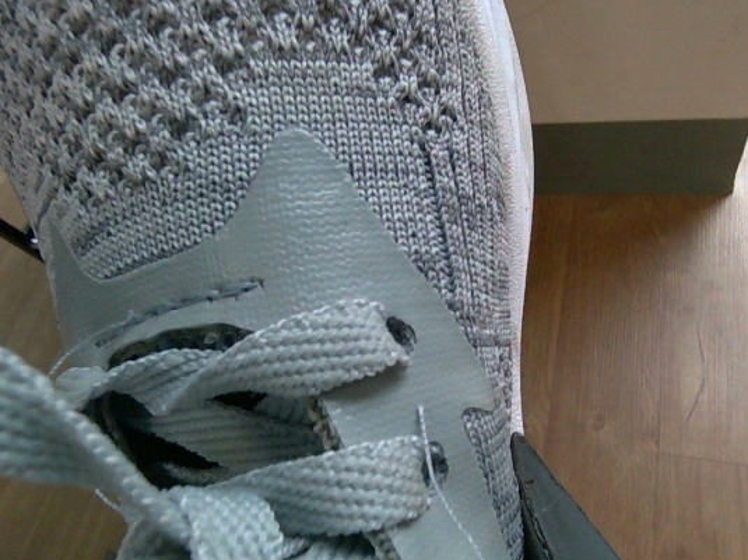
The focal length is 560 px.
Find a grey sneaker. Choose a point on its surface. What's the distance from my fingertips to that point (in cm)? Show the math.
Where the fingertips would meet: pixel (491, 452), depth ~ 10.0 cm
Grey sneaker: pixel (271, 180), depth ~ 7.1 cm
Ahead = object depth - fingertip depth = 7.1 - 10.0 = -2.9 cm
Right of the fingertips ~ -3.0 cm
Down from the fingertips ~ -4.1 cm
Total distance = sqrt(ahead**2 + right**2 + down**2) = sqrt((-2.9)**2 + (-3.0)**2 + (-4.1)**2) = 5.8 cm
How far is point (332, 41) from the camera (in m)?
0.074
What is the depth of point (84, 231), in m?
0.077
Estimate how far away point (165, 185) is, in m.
0.073
